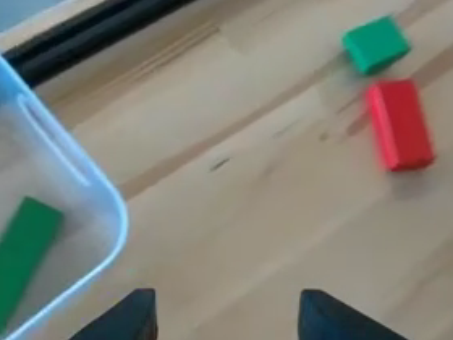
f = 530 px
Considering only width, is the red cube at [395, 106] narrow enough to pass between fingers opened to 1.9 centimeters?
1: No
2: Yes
1: No
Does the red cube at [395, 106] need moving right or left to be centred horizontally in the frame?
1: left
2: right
1: left
